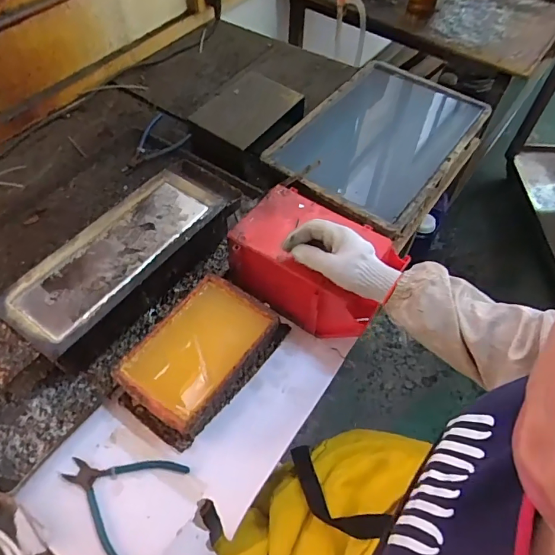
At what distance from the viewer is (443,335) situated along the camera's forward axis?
49.7cm

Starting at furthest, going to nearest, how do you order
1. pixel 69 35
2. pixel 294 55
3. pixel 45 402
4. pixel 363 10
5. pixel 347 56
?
1. pixel 347 56
2. pixel 363 10
3. pixel 294 55
4. pixel 69 35
5. pixel 45 402

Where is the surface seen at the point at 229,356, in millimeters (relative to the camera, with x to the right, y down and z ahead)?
(-65, 106, 589)

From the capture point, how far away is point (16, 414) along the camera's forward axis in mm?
590

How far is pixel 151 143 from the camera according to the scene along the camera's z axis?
0.893 metres

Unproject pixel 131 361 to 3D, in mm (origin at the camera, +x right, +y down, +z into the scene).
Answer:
(-192, 110, 574)

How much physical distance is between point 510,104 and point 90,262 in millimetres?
1699

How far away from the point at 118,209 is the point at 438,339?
0.514 metres

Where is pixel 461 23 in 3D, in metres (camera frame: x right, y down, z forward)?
(0.519, -0.713, 1.225)

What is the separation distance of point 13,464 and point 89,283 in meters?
0.246

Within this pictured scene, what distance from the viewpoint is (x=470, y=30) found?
120.9 cm

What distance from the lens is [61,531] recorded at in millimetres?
503

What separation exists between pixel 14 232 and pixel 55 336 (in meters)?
0.299

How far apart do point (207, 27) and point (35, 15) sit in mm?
435

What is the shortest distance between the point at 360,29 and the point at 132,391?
123.1 centimetres

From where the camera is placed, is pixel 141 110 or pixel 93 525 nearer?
pixel 93 525

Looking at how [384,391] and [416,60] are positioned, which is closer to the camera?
[384,391]

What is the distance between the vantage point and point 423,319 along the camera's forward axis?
500mm

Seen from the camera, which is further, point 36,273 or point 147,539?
point 36,273

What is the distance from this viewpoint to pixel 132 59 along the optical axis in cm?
104.7

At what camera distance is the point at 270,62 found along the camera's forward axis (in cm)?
107.2

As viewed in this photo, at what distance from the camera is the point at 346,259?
53.5 cm

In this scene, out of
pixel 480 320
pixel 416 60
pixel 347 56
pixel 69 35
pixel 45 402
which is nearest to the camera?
pixel 480 320
